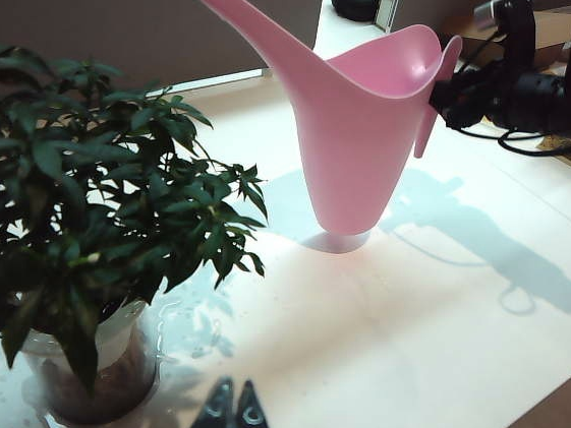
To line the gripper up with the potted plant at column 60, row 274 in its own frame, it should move 7.6cm to the left and 2.7cm down.
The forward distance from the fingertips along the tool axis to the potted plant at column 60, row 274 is 7.8cm.
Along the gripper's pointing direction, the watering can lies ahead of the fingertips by 35.6cm.
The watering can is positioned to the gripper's right.
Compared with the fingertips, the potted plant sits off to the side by 7.6cm to the left.
